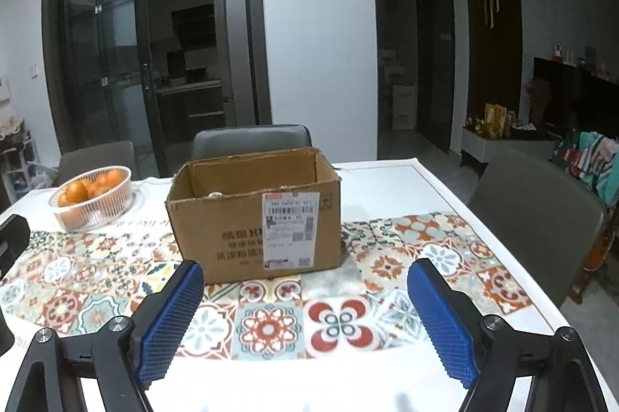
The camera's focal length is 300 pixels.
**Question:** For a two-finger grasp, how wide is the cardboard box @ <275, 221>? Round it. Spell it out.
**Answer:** Twenty-three centimetres.

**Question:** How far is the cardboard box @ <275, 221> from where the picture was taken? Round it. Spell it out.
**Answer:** Thirty-eight centimetres.

